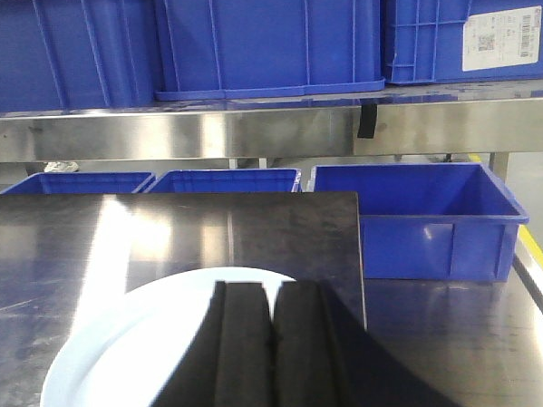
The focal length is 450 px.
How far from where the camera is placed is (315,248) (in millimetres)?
423

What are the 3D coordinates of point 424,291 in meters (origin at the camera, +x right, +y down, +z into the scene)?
(0.342, 0.196, 1.029)

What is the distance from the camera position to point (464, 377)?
79.9 centimetres

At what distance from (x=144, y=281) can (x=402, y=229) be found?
729 mm

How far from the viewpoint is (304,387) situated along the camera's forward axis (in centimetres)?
8.1

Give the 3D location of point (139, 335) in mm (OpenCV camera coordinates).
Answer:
(-92, 93, 322)

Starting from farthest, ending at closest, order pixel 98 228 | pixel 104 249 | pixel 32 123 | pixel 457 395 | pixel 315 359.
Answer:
pixel 457 395 > pixel 32 123 > pixel 98 228 > pixel 104 249 > pixel 315 359

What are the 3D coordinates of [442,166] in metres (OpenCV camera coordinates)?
(0.453, -0.099, 1.211)

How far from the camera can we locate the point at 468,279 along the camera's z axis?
1.043 m

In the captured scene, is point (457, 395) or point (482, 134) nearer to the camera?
point (482, 134)

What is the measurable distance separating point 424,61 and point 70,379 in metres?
0.610

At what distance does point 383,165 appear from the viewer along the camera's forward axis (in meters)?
1.218

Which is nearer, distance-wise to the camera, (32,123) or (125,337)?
(125,337)

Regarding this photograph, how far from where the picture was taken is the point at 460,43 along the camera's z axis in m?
0.648

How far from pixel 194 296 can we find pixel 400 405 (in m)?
0.294

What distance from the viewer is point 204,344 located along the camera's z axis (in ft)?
0.305

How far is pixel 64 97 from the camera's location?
1.965ft

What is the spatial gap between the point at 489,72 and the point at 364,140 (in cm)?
27.9

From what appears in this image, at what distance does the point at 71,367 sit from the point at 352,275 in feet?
0.714

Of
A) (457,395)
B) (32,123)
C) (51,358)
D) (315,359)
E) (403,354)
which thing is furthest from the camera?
(403,354)

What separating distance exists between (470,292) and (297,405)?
103.9 cm

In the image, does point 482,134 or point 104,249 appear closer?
point 104,249

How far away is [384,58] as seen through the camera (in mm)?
710
